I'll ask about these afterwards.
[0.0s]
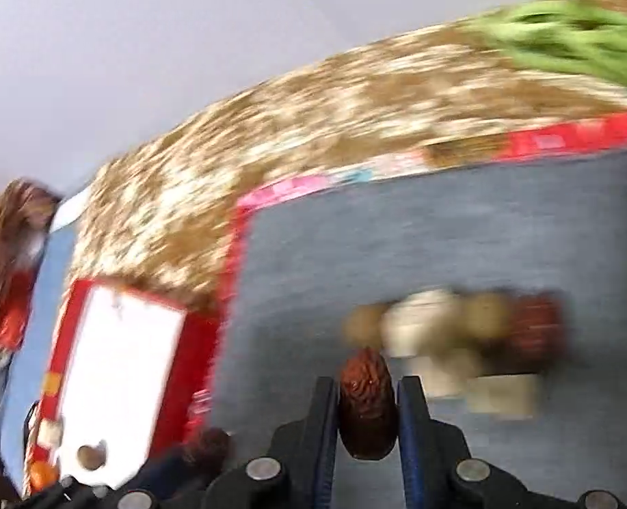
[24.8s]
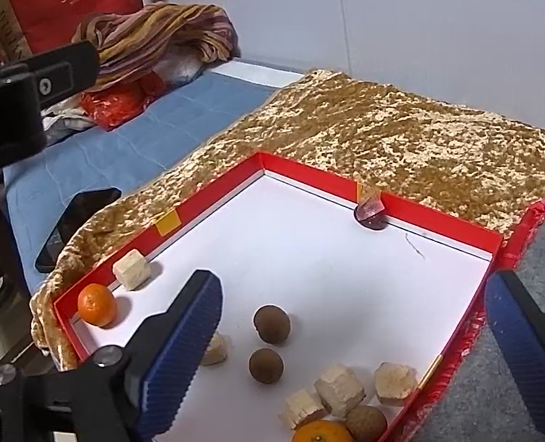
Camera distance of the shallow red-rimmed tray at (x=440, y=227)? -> The shallow red-rimmed tray at (x=440, y=227) has a depth from the camera of 30 cm.
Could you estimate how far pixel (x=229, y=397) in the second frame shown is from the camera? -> Seen from the camera, pixel (x=229, y=397) in the second frame shown lies at a depth of 25 cm.
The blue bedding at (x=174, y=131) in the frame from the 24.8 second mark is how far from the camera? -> The blue bedding at (x=174, y=131) in the frame from the 24.8 second mark lies at roughly 58 cm from the camera.
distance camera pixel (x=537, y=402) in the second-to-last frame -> Relative to the camera, pixel (x=537, y=402) in the second-to-last frame sits at a depth of 14 cm.
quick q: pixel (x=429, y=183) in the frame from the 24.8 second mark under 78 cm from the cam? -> Yes.
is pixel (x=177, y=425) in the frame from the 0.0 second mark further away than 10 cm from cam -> Yes.
